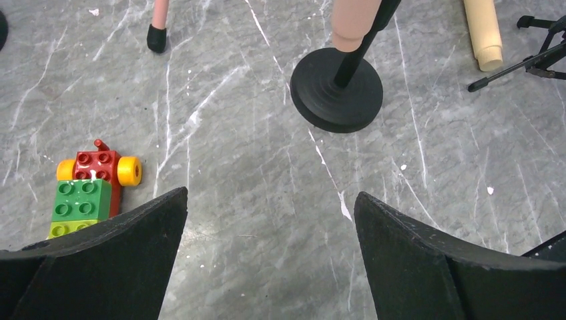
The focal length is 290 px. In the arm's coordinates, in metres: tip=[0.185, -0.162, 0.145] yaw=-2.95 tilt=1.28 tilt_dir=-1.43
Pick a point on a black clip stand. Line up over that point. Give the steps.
Black clip stand: at (336, 89)
Where the gripper would land: (251, 233)
Gap right in the picture ≈ 0.085 m
Gap up in the picture ≈ 0.157 m
Picture right, in the arm's axes = (cos(yaw), sin(yaw)) = (cos(-2.95), sin(-2.95)) = (-0.982, -0.190)
Picture up, in the arm's axes = (-sin(yaw), cos(yaw)) = (0.190, -0.982)
Move = gap right × picture right + gap up × picture up = 0.085 × (-0.982, -0.190) + 0.157 × (0.190, -0.982) = (-0.054, -0.170) m
New position = tip + move = (0.185, -0.162) + (-0.054, -0.170) = (0.131, -0.332) m
Length of the move = √((-0.054)² + (-0.170)²) = 0.178 m
Lined up before moving (within 0.02 m)? 0.178 ≥ 0.02, so no
